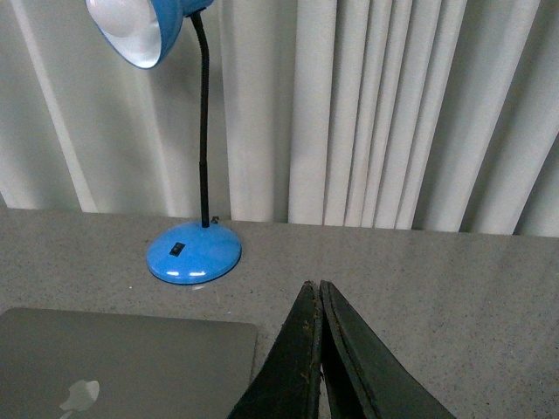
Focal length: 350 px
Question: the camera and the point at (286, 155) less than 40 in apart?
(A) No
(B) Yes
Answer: (B) Yes

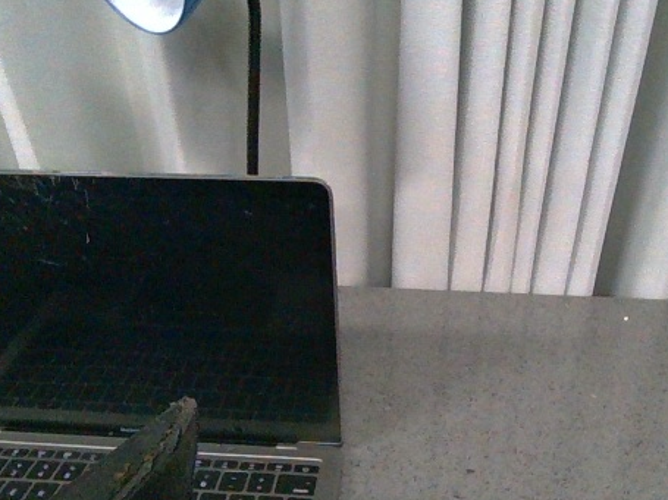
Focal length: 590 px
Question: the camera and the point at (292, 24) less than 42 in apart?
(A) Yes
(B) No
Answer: (A) Yes

